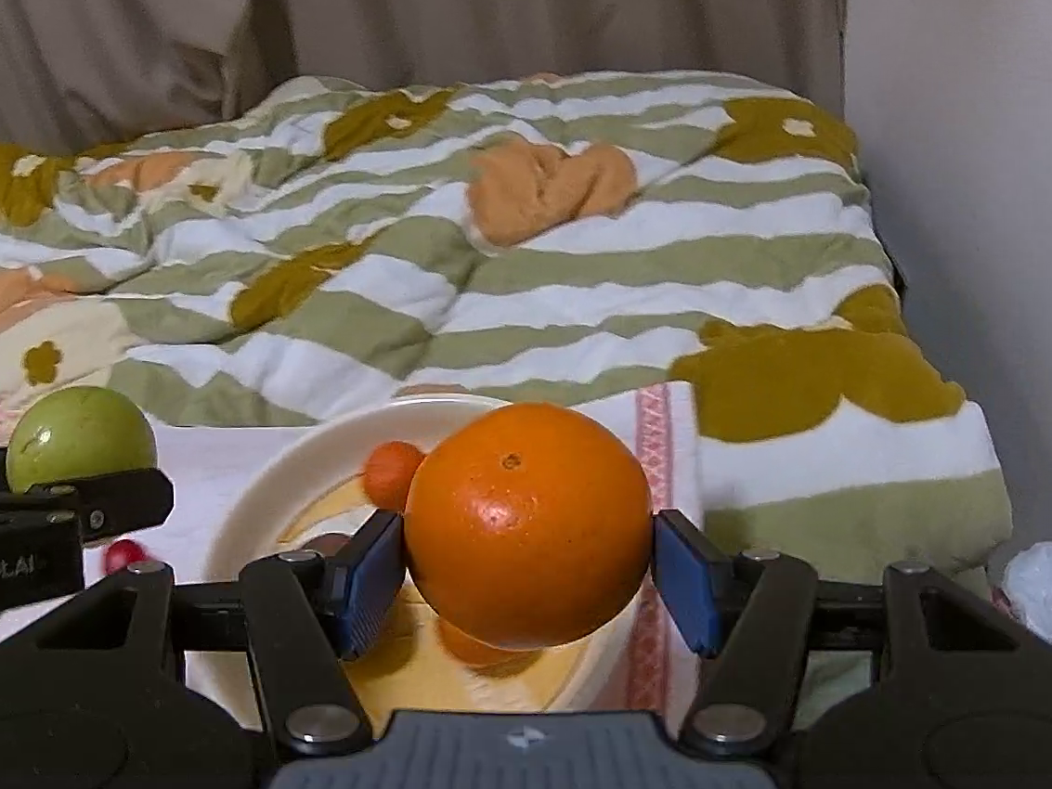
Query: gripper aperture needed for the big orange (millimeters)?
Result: 47 mm.
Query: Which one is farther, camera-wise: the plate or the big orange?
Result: The plate.
